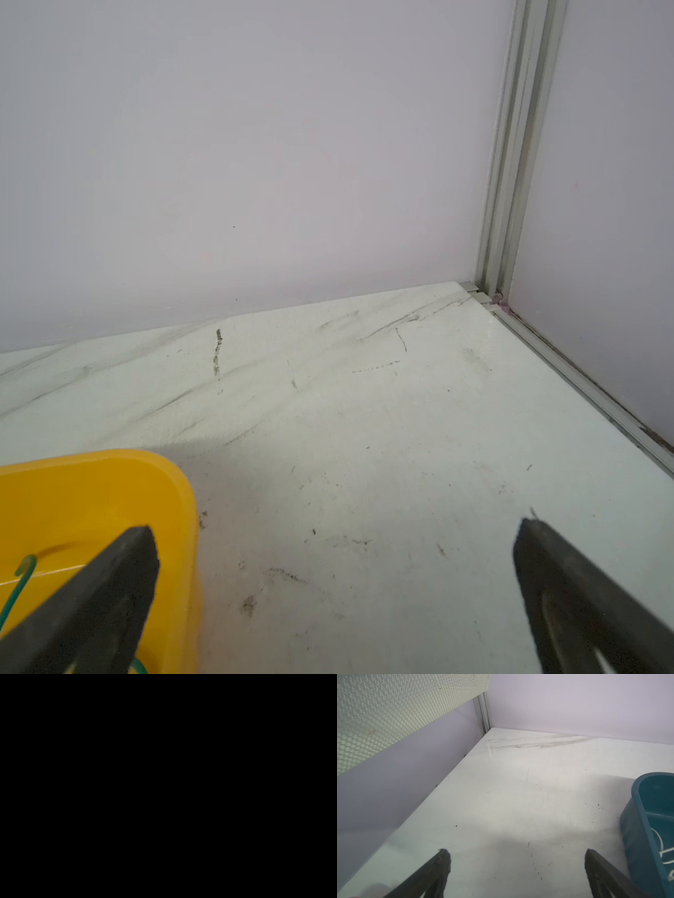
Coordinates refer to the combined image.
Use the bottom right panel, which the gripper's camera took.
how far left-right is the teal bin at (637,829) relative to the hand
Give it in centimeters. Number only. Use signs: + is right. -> 11.7
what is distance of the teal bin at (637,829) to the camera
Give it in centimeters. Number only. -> 13.1
